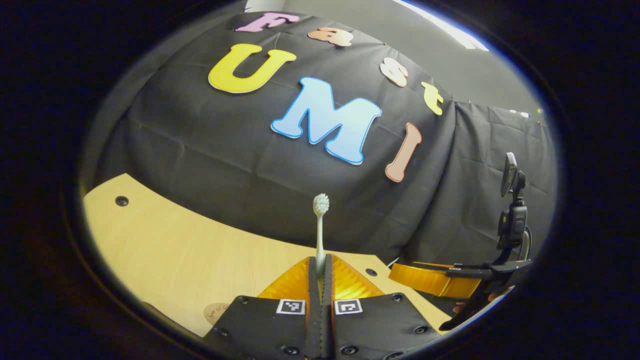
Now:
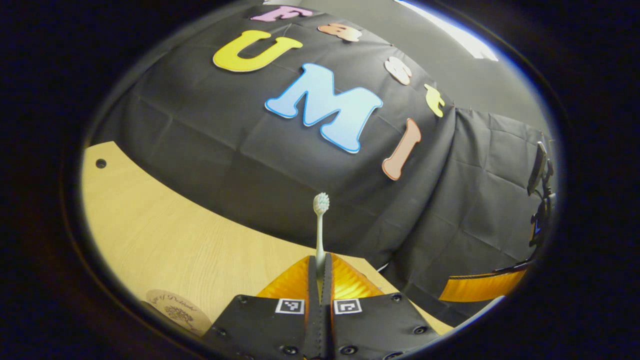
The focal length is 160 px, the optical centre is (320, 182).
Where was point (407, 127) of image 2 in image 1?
[407, 131]
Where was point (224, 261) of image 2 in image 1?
[260, 272]
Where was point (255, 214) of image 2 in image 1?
[276, 225]
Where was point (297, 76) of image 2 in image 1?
[296, 93]
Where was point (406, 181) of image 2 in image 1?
[409, 181]
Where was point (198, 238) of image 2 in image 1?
[236, 256]
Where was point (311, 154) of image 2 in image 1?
[320, 169]
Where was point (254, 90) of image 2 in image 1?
[257, 111]
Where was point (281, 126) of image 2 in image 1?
[289, 147]
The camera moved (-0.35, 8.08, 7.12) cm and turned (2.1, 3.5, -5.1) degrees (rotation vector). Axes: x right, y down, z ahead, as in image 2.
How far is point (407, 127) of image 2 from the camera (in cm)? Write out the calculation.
In image 1: (407, 131)
Lens distortion: too large to triangulate
Estimated depth: about 69.9 cm
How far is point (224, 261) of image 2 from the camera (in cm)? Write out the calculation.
In image 1: (260, 272)
Lens distortion: too large to triangulate
Estimated depth: about 24.5 cm
